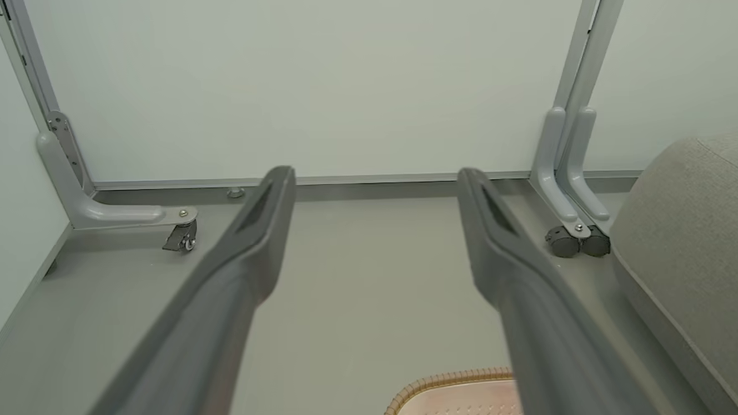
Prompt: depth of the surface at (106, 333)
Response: about 65.2cm

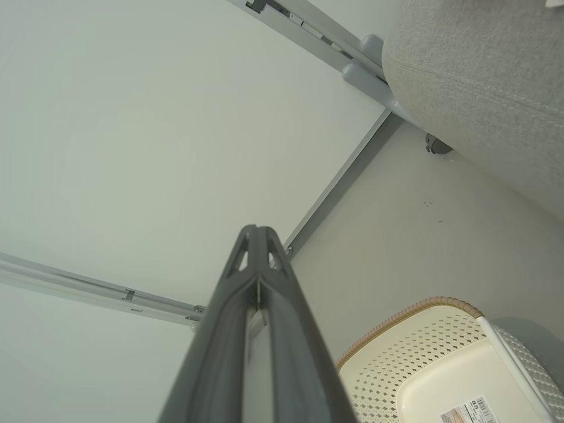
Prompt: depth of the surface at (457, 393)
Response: about 47.5cm

